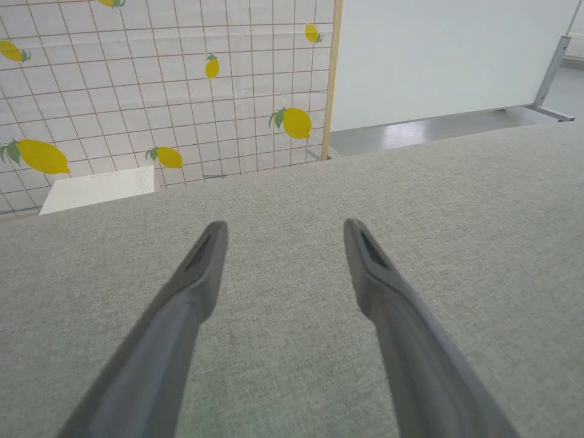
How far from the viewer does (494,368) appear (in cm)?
13.3

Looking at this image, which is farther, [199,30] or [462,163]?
[199,30]

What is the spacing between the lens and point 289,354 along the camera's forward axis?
134 millimetres

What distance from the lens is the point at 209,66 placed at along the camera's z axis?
606 millimetres

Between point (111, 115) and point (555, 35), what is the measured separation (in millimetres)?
1618

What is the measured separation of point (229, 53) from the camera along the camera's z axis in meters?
0.607

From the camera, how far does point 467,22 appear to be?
3.205 feet

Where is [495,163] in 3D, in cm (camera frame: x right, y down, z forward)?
(19.9, -5.5, 29.7)

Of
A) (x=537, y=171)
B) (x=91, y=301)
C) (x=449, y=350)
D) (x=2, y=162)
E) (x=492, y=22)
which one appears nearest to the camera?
(x=449, y=350)

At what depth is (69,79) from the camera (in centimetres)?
52.3

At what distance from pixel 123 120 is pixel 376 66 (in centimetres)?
77.2

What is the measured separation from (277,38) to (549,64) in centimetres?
130.4

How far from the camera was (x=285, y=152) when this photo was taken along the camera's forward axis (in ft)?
2.635

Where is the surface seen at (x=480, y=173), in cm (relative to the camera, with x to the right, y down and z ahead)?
(17.2, -4.3, 27.9)

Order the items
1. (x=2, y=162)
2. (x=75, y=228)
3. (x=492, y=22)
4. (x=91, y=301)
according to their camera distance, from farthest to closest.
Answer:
1. (x=492, y=22)
2. (x=2, y=162)
3. (x=75, y=228)
4. (x=91, y=301)

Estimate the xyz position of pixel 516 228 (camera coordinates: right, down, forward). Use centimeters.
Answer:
(15.5, 0.6, 21.1)

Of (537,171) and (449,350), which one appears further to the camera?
(537,171)

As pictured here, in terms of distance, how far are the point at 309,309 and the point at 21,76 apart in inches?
26.74

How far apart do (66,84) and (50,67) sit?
0.121ft

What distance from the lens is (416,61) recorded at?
0.993 m

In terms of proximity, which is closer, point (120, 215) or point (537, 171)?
point (120, 215)

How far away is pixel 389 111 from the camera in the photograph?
3.517ft

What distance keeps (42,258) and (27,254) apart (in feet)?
0.045
